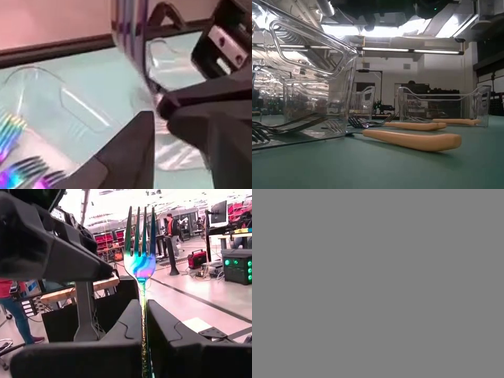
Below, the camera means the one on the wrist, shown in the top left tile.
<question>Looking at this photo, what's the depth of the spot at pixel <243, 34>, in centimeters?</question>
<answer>22.4 cm</answer>
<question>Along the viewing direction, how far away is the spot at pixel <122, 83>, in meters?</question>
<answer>0.596 m</answer>
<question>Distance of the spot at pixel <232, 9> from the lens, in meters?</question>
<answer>0.229 m</answer>
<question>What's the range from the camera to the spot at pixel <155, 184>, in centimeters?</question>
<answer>50.5 cm</answer>
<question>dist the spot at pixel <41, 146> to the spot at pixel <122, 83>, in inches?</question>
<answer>6.9 in</answer>
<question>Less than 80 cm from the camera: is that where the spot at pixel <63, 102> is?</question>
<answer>Yes</answer>
